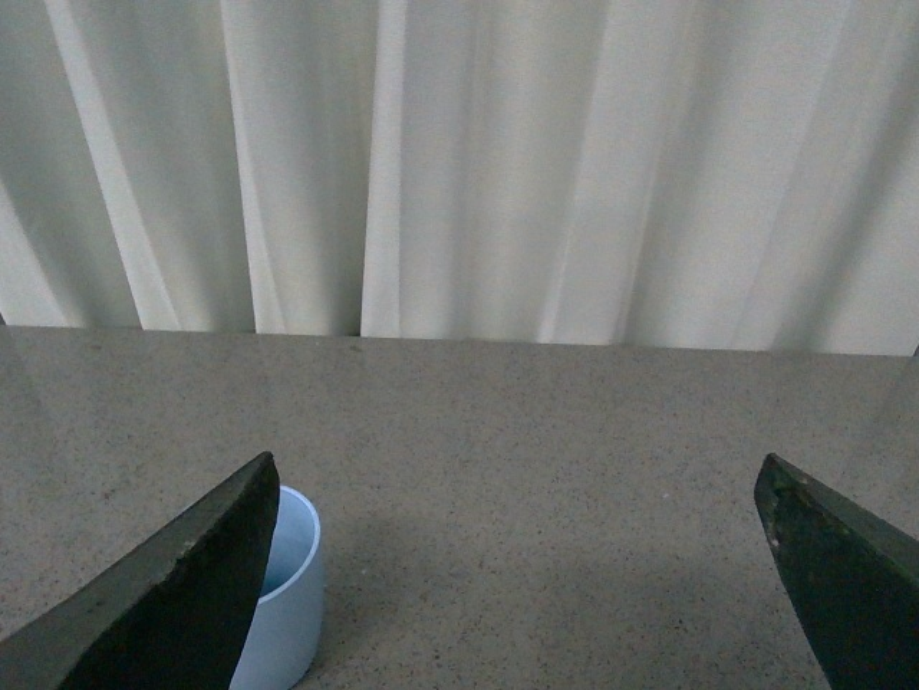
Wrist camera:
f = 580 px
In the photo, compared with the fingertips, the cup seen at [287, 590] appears lower.
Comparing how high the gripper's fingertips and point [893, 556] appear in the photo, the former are higher.
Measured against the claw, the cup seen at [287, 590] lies left.
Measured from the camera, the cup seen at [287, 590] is 26.9 cm away.
